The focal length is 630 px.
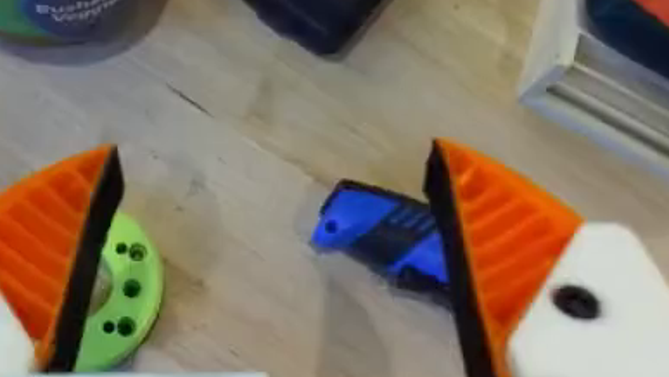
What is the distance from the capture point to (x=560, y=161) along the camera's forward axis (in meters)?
0.47

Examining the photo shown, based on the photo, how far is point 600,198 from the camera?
18.69 inches

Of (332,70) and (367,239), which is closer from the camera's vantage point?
(367,239)

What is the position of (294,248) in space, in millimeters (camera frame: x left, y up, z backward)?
(24, -35, -383)

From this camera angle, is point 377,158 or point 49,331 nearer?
point 49,331

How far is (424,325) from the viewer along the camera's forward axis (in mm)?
396

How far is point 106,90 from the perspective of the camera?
0.37 m

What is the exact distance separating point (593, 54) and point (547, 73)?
0.113 ft

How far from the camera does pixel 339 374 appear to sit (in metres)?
0.37

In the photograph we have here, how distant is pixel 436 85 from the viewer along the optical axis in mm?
459

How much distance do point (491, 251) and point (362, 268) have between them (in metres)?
0.25

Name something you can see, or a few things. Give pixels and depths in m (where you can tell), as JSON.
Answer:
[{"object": "blue screwdriver", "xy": [386, 230], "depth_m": 0.368}, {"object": "clear box", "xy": [645, 106]}]

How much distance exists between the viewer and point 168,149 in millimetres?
374

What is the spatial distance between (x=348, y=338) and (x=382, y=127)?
0.14m

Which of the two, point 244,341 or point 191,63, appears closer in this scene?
point 244,341

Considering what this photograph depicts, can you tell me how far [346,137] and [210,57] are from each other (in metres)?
0.10

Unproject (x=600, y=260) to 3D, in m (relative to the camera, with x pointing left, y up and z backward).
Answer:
(-0.054, -0.014, -0.138)

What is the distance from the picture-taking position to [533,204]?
0.16m
